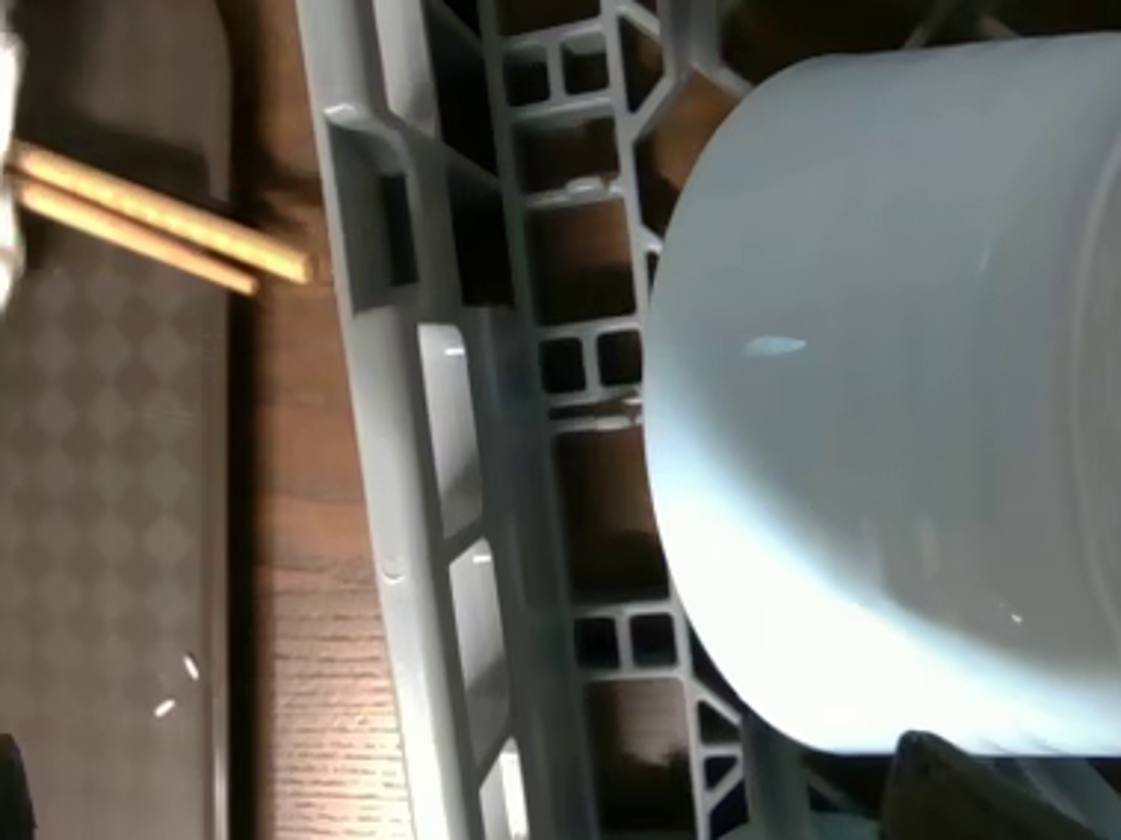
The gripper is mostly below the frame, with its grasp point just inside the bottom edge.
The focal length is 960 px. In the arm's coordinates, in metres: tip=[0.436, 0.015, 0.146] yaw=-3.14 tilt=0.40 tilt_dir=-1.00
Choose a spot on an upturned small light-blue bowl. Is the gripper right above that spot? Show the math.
Upturned small light-blue bowl: at (980, 383)
Going straight down, the gripper lands at: (606, 554)
Error right in the picture ≈ 0.052 m
Error up in the picture ≈ 0.043 m
Picture right, in the arm's axes = (cos(yaw), sin(yaw)) = (cos(-3.14), sin(-3.14)) = (-1.000, -0.002)
Picture up, in the arm's axes = (-sin(yaw), cos(yaw)) = (0.002, -1.000)
Move = error right × picture right + error up × picture up = 0.052 × (-1.000, -0.002) + 0.043 × (0.002, -1.000) = (-0.052, -0.043) m
New position = tip + move = (0.436, 0.015) + (-0.052, -0.043) = (0.384, -0.028) m
Distance to move = √((-0.052)² + (-0.043)²) = 0.067 m
Lined up (within 0.02 m)? 0.067 ≥ 0.02, so no
